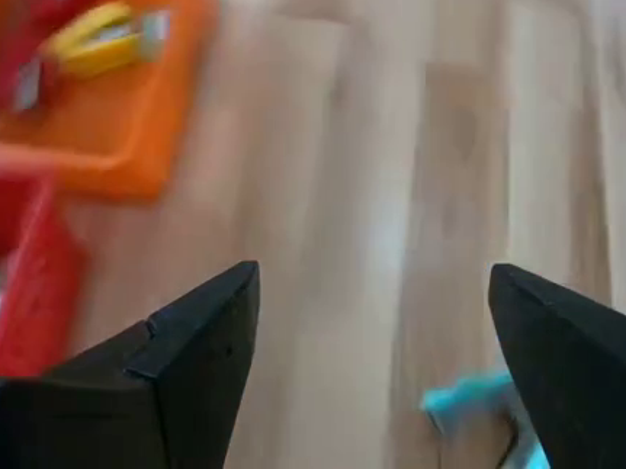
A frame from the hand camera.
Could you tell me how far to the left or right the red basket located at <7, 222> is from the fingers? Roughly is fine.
Left 13 centimetres
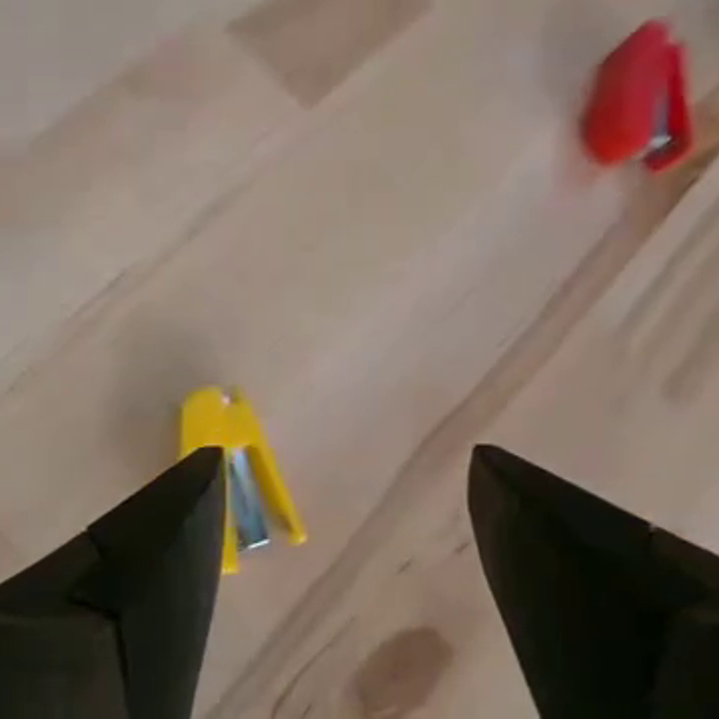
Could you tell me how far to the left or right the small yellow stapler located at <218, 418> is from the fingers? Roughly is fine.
Left 3 centimetres
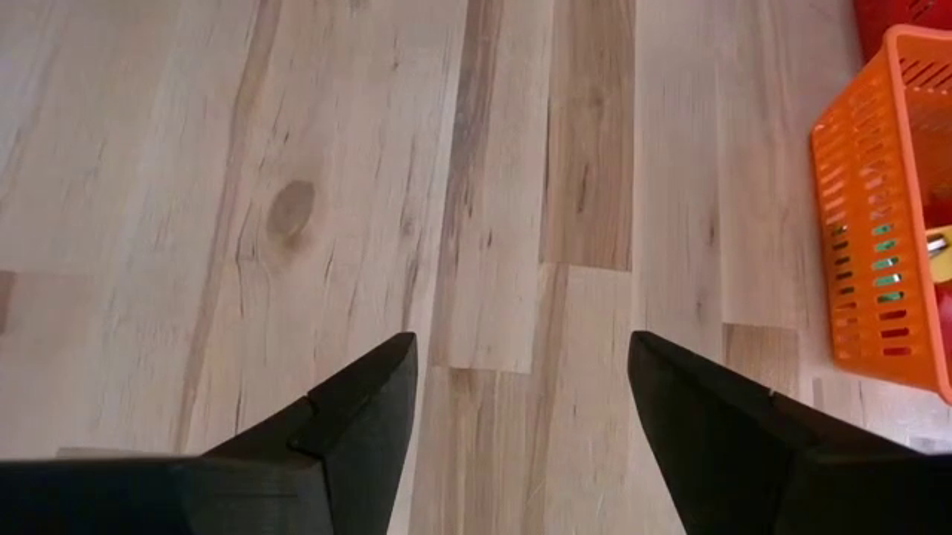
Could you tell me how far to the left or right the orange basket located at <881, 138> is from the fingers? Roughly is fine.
Right 15 centimetres
